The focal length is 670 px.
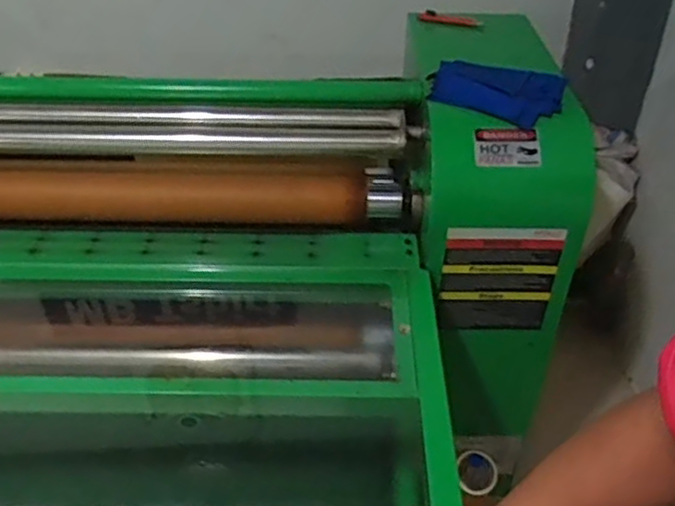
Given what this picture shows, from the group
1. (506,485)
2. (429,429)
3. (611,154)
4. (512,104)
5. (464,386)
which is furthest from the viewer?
(611,154)

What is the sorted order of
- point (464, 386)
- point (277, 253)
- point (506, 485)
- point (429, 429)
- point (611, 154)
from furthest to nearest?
1. point (611, 154)
2. point (506, 485)
3. point (464, 386)
4. point (277, 253)
5. point (429, 429)

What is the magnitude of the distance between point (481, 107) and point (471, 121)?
4.5 centimetres

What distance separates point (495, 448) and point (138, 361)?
788 mm

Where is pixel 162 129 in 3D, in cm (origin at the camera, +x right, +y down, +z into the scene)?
(-31.6, -22.2, 122.0)

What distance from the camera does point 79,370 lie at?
4.173ft

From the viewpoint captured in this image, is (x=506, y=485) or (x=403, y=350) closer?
(x=403, y=350)

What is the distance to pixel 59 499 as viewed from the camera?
1936mm

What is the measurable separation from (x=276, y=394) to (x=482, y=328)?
0.47 m

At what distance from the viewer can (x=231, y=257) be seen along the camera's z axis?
1216mm

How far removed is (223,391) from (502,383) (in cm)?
64.1

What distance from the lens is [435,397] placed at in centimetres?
97.3

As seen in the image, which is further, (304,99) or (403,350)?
(304,99)

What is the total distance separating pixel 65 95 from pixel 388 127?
0.60 meters

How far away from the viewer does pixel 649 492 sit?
57.2 centimetres

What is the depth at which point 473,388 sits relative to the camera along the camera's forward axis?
1.38 meters

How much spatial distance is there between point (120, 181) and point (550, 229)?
80.4 centimetres

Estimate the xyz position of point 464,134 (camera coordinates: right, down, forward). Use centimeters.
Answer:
(21.0, -19.6, 110.8)

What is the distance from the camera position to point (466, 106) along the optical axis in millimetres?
1146

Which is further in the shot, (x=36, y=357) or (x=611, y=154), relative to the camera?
(x=611, y=154)

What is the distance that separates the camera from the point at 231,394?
0.98 metres

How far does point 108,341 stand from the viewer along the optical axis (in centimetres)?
134.5

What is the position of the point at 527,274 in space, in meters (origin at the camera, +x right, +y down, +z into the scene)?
(0.342, 0.039, 1.205)
